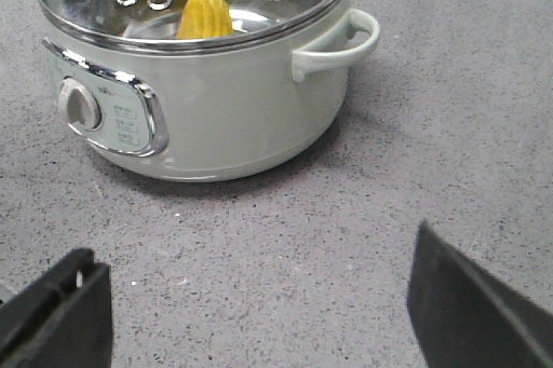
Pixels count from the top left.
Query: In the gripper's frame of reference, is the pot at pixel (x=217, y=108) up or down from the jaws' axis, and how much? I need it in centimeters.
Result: The TCP, moving up or down in the end effector's frame to center on the pot at pixel (x=217, y=108), needs to go 3.6cm down.
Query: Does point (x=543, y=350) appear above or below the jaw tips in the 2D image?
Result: In the 2D image, point (x=543, y=350) is below the jaw tips.
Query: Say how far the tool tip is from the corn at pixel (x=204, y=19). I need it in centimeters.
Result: The fingertips are 35.2cm from the corn at pixel (x=204, y=19).
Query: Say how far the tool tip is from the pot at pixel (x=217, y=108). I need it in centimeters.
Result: The fingertips are 24.3cm from the pot at pixel (x=217, y=108).
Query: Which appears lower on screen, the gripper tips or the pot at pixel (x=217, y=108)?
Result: The gripper tips are lower in the picture.
